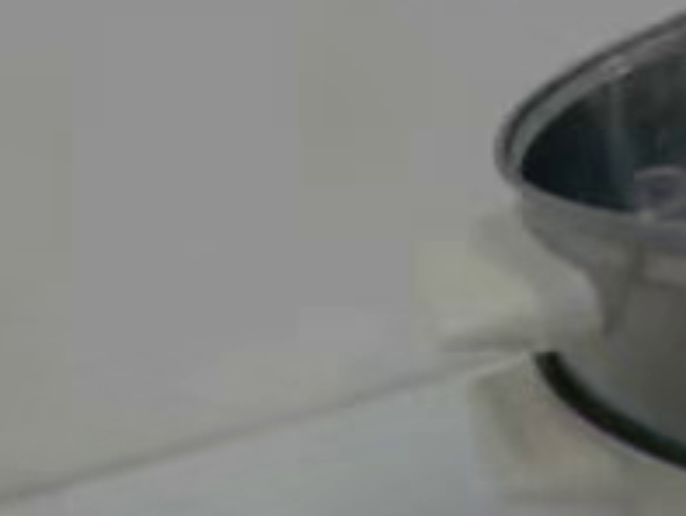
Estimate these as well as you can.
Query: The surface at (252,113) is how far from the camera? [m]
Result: 0.692 m
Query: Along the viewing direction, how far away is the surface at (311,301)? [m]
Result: 0.729 m
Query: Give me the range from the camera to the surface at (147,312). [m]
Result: 0.713 m
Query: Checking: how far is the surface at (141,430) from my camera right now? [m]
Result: 0.731 m
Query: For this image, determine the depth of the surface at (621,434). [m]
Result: 0.362 m
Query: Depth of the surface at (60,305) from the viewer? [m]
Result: 0.703 m
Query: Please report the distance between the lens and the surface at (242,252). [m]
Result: 0.713 m
